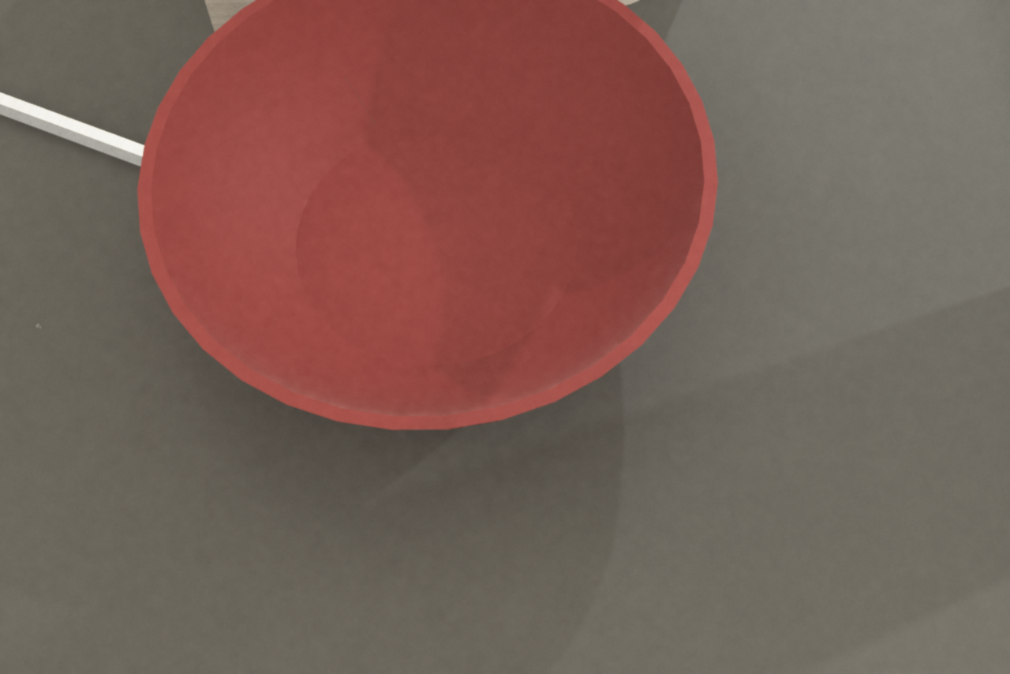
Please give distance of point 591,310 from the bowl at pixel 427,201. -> Straight line: 5.3cm.
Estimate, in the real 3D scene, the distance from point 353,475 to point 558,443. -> They're about 4.7cm apart.
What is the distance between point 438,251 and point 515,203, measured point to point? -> The distance is about 2.3cm.
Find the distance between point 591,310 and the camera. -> Point 591,310 sits about 31.4cm away.
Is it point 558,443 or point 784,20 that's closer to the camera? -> Looks like point 558,443.
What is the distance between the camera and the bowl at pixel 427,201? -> 33.6cm, roughly.
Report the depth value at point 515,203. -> That's 33.6cm.
